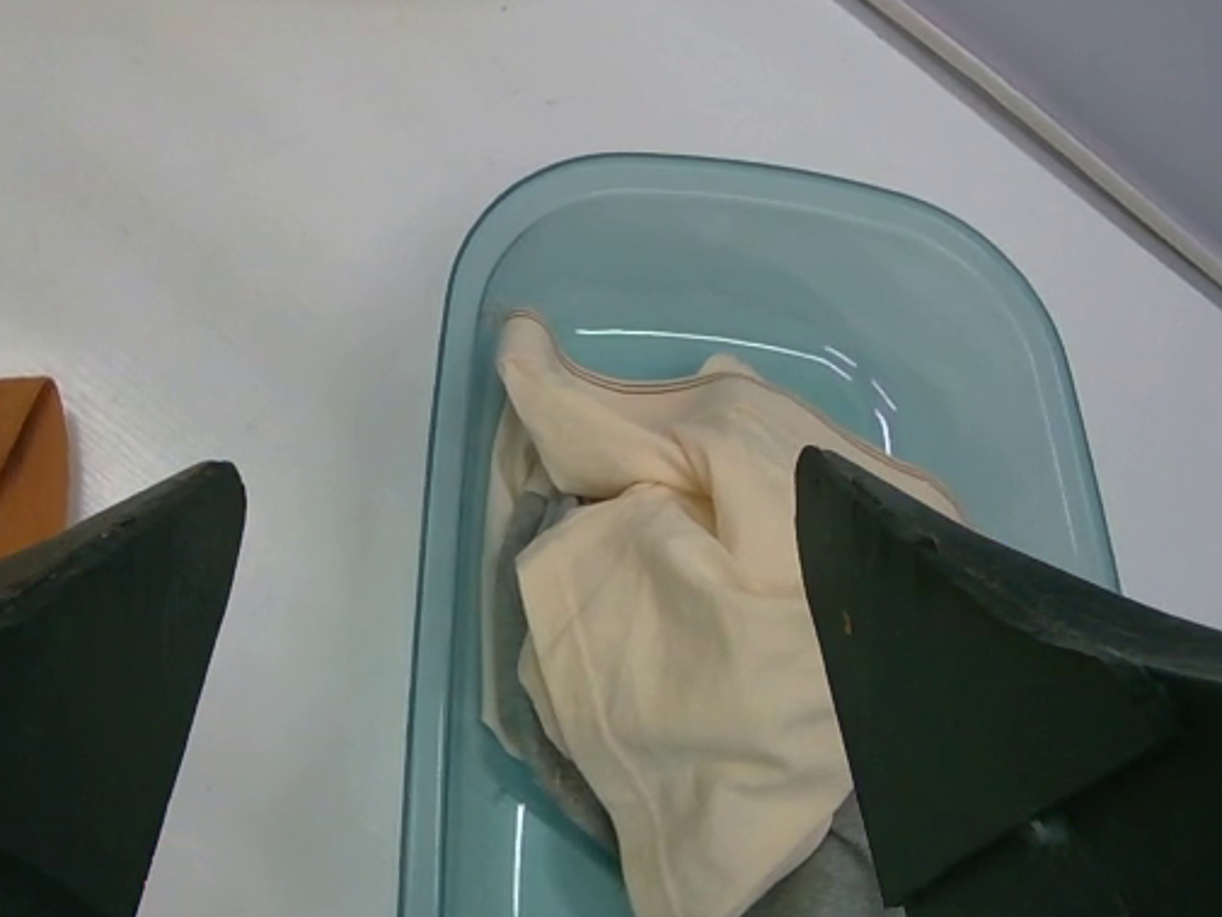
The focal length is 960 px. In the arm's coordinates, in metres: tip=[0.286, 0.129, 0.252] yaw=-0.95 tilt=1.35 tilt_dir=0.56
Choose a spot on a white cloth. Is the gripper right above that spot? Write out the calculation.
White cloth: at (671, 671)
Spot straight below the gripper: (359, 682)
Error right in the image ≈ 0.090 m
Error up in the image ≈ -0.004 m
Image right, in the arm's axes = (cos(yaw), sin(yaw)) = (cos(-0.95), sin(-0.95)) = (0.582, -0.813)
Image up, in the arm's axes = (-sin(yaw), cos(yaw)) = (0.813, 0.582)
Move = error right × image right + error up × image up = 0.090 × (0.582, -0.813) + (-0.004) × (0.813, 0.582) = (0.049, -0.075) m
Target = tip + move = (0.286, 0.129) + (0.049, -0.075) = (0.335, 0.054) m
Length of the move = √(0.049² + (-0.075)²) = 0.090 m
Lined up (within 0.02 m)? 0.090 ≥ 0.02, so no
